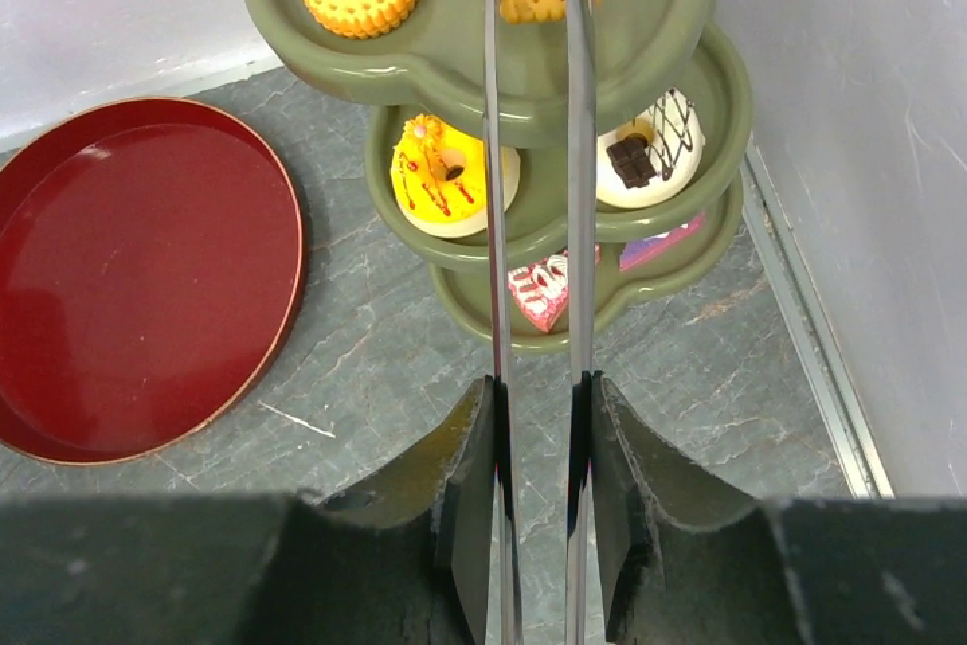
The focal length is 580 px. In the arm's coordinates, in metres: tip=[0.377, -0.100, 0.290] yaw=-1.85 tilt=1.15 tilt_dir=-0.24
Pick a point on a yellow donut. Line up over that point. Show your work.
Yellow donut: pixel (443, 167)
Where the gripper would land: (581, 446)
Error right in the picture ~ -0.065 m
Error up in the picture ~ 0.134 m
Picture right, in the arm's axes = (cos(yaw), sin(yaw)) = (cos(-1.85), sin(-1.85)) = (-0.276, -0.961)
Picture up, in the arm's axes = (-sin(yaw), cos(yaw)) = (0.961, -0.276)
Move = error right * picture right + error up * picture up = -0.065 * (-0.276, -0.961) + 0.134 * (0.961, -0.276) = (0.147, 0.025) m
Target = tip + move = (0.377, -0.100) + (0.147, 0.025) = (0.524, -0.075) m
Distance to move = sqrt(0.147**2 + 0.025**2) = 0.149 m
Already lined up (within 0.02 m)? 0.149 >= 0.02, so no
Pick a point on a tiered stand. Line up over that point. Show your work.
Tiered stand: pixel (430, 74)
Where the gripper would land: (581, 446)
Error right in the picture ~ -0.042 m
Error up in the picture ~ 0.115 m
Picture right, in the arm's axes = (cos(yaw), sin(yaw)) = (cos(-1.85), sin(-1.85)) = (-0.276, -0.961)
Picture up, in the arm's axes = (-sin(yaw), cos(yaw)) = (0.961, -0.276)
Move = error right * picture right + error up * picture up = -0.042 * (-0.276, -0.961) + 0.115 * (0.961, -0.276) = (0.122, 0.009) m
Target = tip + move = (0.377, -0.100) + (0.122, 0.009) = (0.499, -0.091) m
Distance to move = sqrt(0.122**2 + 0.009**2) = 0.122 m
Already lined up (within 0.02 m)? 0.122 >= 0.02, so no
